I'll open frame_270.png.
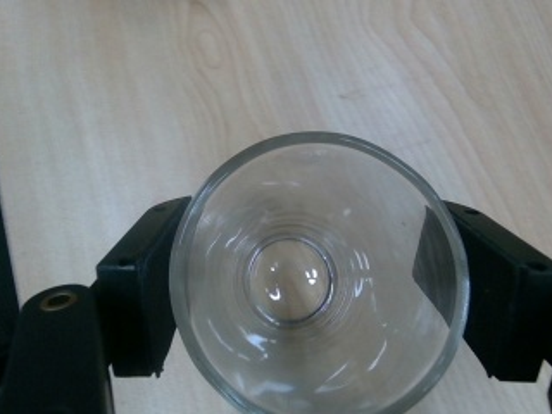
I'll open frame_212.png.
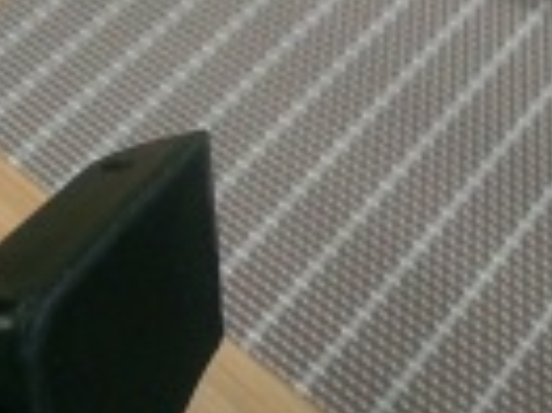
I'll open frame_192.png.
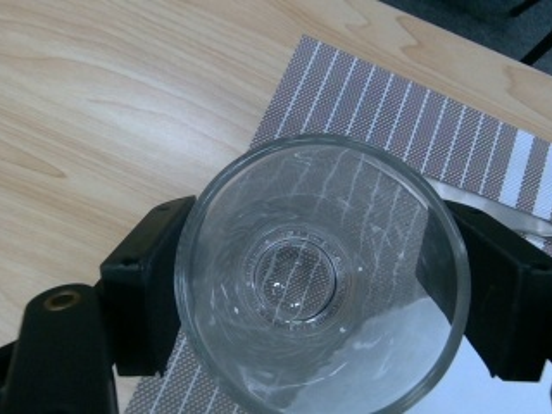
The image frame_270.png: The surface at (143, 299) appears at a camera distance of 2.8 in.
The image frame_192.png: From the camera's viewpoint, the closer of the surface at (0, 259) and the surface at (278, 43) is the surface at (0, 259).
